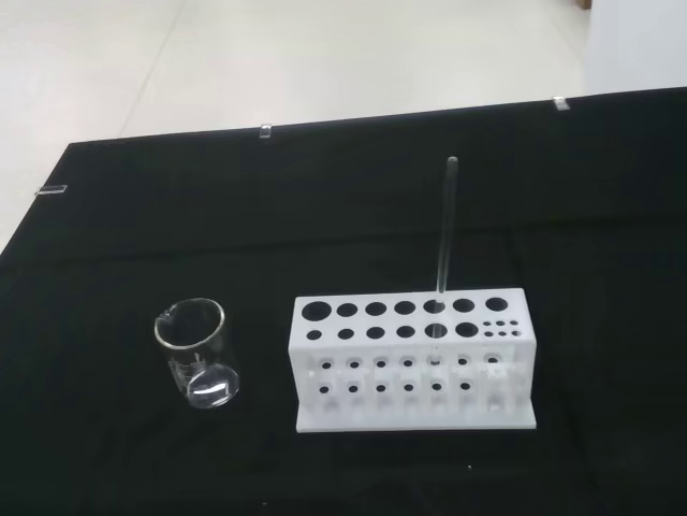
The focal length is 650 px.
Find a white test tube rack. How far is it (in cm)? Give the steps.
Location: (413, 360)
Opposite edges: (291, 362), (534, 358)
Size in the image = sqrt((534 - 291)^2 + (362 - 358)^2) = 243 px
Physical size ≈ 22.7 cm
Distance = focal length * physical size / size in the image = 650 * 22.7 / 243 = 60.7 cm
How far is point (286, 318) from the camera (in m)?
0.771
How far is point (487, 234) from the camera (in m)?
0.856
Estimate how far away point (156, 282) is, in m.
0.845
